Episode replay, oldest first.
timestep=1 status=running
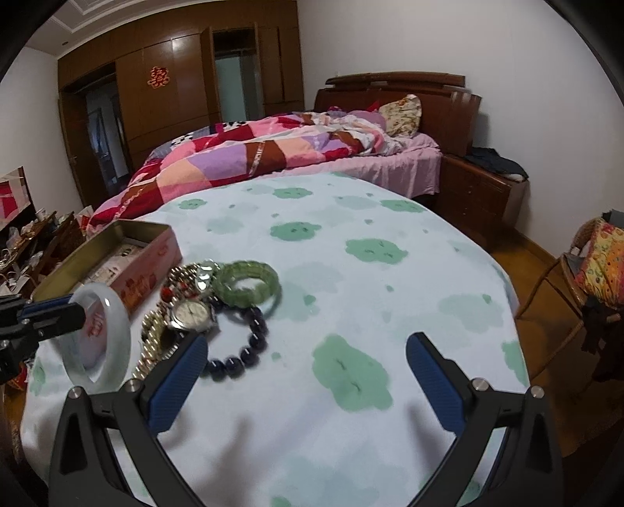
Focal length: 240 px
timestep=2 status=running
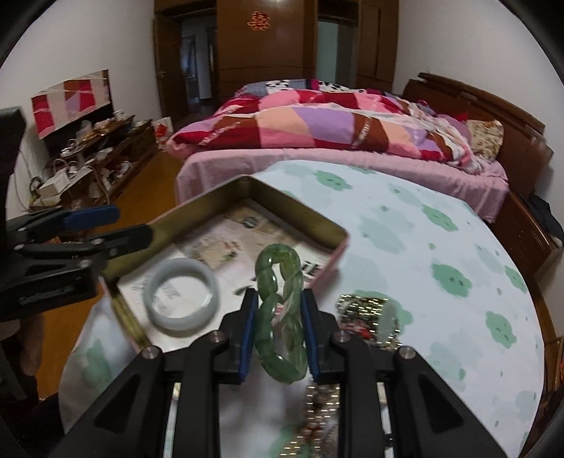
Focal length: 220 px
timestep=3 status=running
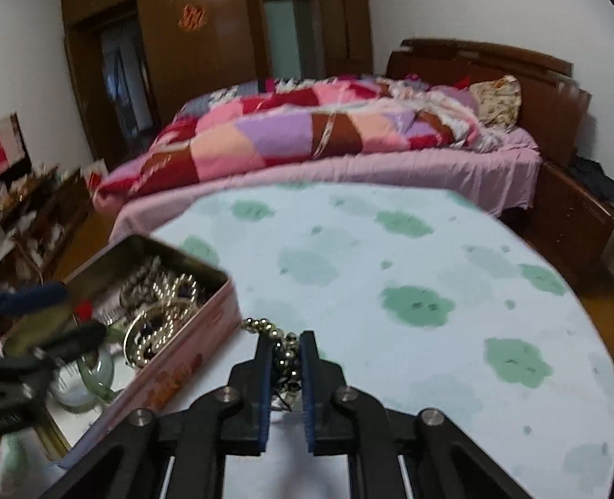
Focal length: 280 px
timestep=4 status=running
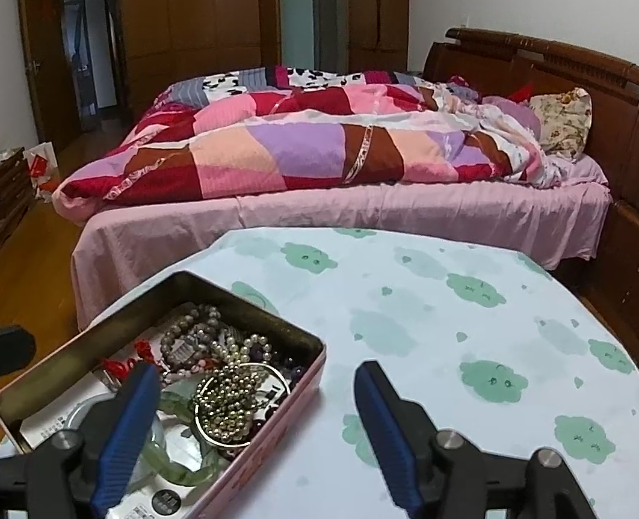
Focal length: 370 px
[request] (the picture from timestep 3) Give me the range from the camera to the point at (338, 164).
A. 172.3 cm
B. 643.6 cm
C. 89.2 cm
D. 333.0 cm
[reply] C.
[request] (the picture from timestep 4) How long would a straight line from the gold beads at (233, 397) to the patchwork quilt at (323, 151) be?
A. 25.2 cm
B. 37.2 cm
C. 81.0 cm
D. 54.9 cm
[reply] C.
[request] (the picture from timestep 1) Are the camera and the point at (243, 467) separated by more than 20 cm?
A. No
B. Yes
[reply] A.
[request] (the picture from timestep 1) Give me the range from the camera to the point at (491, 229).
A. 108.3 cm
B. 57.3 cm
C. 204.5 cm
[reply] A.
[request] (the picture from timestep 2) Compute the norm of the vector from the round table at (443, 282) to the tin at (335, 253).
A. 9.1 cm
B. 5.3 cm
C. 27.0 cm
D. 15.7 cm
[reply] D.
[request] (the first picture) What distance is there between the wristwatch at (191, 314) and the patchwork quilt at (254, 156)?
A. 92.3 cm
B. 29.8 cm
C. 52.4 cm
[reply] A.
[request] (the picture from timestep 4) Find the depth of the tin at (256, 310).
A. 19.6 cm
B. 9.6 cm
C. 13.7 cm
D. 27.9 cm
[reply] D.
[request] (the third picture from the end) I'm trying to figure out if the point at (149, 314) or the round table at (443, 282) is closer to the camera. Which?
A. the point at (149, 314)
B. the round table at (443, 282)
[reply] A.
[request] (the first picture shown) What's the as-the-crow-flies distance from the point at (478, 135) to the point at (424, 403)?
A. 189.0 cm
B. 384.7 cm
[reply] A.
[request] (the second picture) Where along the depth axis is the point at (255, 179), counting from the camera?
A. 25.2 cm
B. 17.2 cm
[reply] A.
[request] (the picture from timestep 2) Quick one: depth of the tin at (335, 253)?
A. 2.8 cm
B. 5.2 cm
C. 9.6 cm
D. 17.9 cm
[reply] D.
